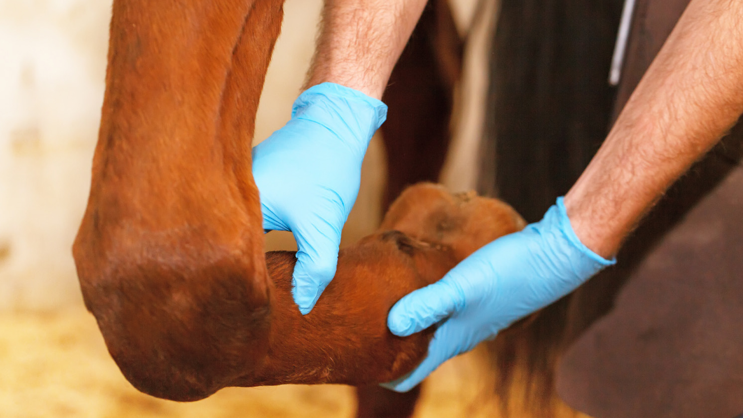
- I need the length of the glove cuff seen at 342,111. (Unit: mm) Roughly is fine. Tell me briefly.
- The actual length of the glove cuff seen at 342,111 is close to 71 mm.
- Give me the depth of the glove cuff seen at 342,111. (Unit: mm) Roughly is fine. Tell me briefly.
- From the lens, the glove cuff seen at 342,111 is about 592 mm away.
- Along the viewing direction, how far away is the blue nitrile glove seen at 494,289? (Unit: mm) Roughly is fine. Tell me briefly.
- The depth of the blue nitrile glove seen at 494,289 is 642 mm.
